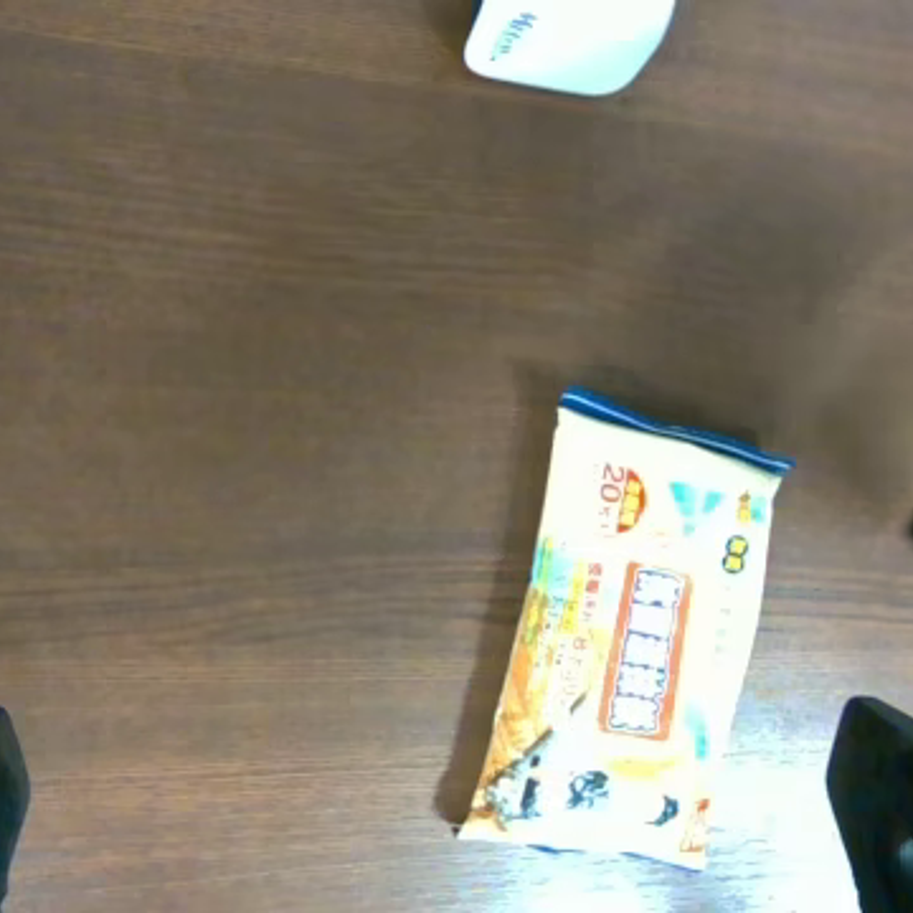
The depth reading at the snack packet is 43.5 cm.
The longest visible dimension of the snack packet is 22.8 cm.
